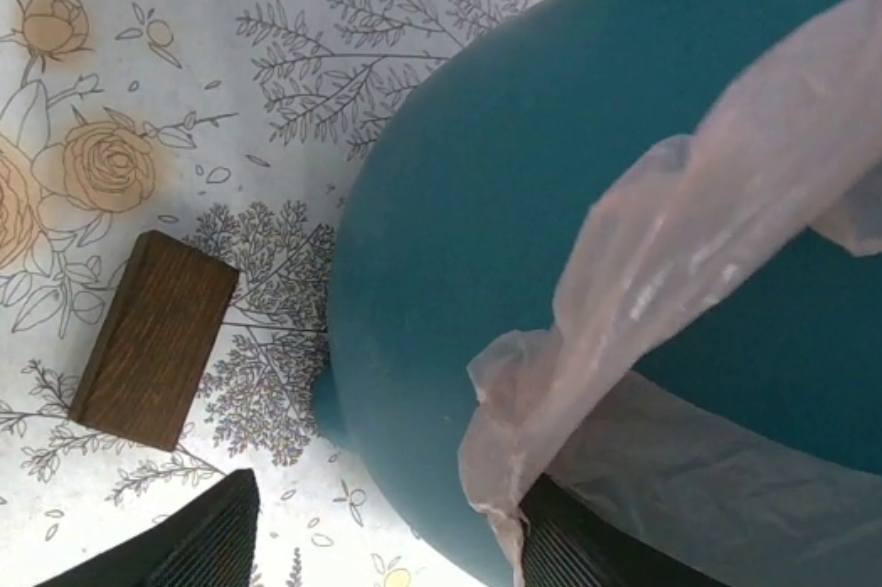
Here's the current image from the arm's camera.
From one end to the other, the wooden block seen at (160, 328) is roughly 0.059 m.
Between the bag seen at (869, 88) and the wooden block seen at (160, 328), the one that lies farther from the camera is the wooden block.
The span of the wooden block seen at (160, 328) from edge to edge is 0.030 m.
